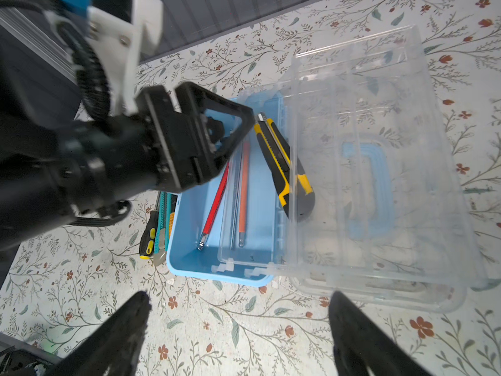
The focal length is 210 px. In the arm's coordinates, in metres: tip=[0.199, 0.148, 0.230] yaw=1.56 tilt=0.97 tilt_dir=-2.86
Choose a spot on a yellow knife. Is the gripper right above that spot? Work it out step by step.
Yellow knife: at (281, 163)
Where the gripper would land: (301, 295)
Offset right in the picture ~ 0.006 m, after correcting for the viewing angle (in raw pixels, the point is left of the landing spot)
Offset up in the picture ~ 0.136 m
Picture right, in the arm's axes = (cos(yaw), sin(yaw)) = (cos(1.56), sin(1.56)) = (0.011, 1.000)
Picture up, in the arm's axes = (-sin(yaw), cos(yaw)) = (-1.000, 0.011)
Move = offset right * picture right + offset up * picture up = 0.006 * (0.011, 1.000) + 0.136 * (-1.000, 0.011) = (-0.136, 0.007) m
Target = tip + move = (0.199, 0.148) + (-0.136, 0.007) = (0.063, 0.155) m
Distance to move = sqrt((-0.136)**2 + 0.007**2) = 0.136 m
Lined up (within 0.02 m)? 0.136 >= 0.02, so no
